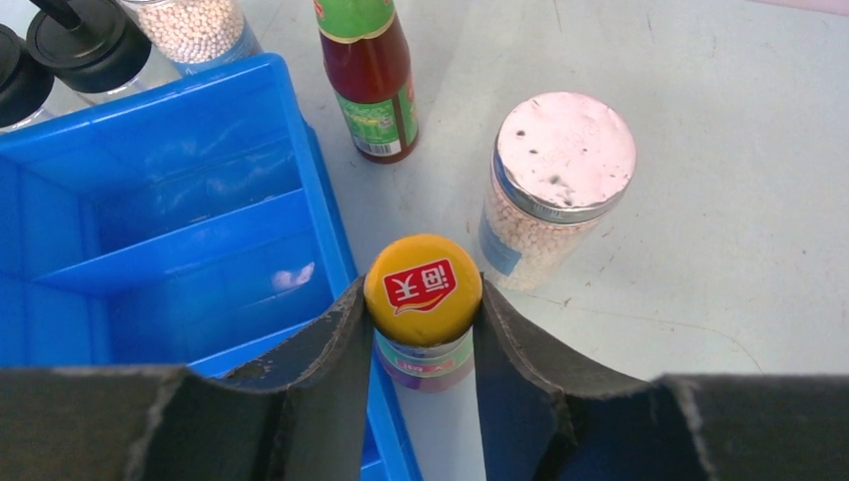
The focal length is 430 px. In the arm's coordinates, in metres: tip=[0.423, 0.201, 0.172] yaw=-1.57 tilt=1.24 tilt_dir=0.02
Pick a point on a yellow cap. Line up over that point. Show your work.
Yellow cap: at (422, 288)
Where the gripper would land: (423, 289)
Offset right in the image ≈ 0.002 m
Offset up in the image ≈ -0.007 m
Image right, in the arm's axes = (cos(yaw), sin(yaw)) = (cos(-1.57), sin(-1.57)) = (0.001, -1.000)
Image up, in the arm's axes = (-sin(yaw), cos(yaw)) = (1.000, 0.001)
Move = offset right · image right + offset up · image up = 0.002 · (0.001, -1.000) + (-0.007) · (1.000, 0.001) = (-0.007, -0.002) m
Target = tip + move = (0.423, 0.201) + (-0.007, -0.002) = (0.416, 0.199) m
Length of the move = √((-0.007)² + (-0.002)²) = 0.007 m
Already lined up (within 0.02 m)? 0.007 < 0.02, so yes
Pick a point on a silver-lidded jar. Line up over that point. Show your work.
Silver-lidded jar: at (564, 152)
Where the gripper would land: (423, 289)
Offset right in the image ≈ 0.056 m
Offset up in the image ≈ 0.058 m
Image right, in the arm's axes = (cos(yaw), sin(yaw)) = (cos(-1.57), sin(-1.57)) = (0.001, -1.000)
Image up, in the arm's axes = (-sin(yaw), cos(yaw)) = (1.000, 0.001)
Move = offset right · image right + offset up · image up = 0.056 · (0.001, -1.000) + 0.058 · (1.000, 0.001) = (0.058, -0.056) m
Target = tip + move = (0.423, 0.201) + (0.058, -0.056) = (0.481, 0.145) m
Length of the move = √(0.058² + (-0.056)²) = 0.081 m
Already lined up (within 0.02 m)? 0.081 ≥ 0.02, so no
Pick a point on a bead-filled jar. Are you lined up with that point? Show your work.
Bead-filled jar: at (198, 30)
Where the gripper would land: (423, 289)
Offset right in the image ≈ -0.139 m
Offset up in the image ≈ 0.171 m
Image right, in the arm's axes = (cos(yaw), sin(yaw)) = (cos(-1.57), sin(-1.57)) = (0.001, -1.000)
Image up, in the arm's axes = (-sin(yaw), cos(yaw)) = (1.000, 0.001)
Move = offset right · image right + offset up · image up = -0.139 · (0.001, -1.000) + 0.171 · (1.000, 0.001) = (0.171, 0.139) m
Target = tip + move = (0.423, 0.201) + (0.171, 0.139) = (0.594, 0.340) m
Length of the move = √(0.171² + 0.139²) = 0.220 m
Lined up (within 0.02 m)? 0.220 ≥ 0.02, so no
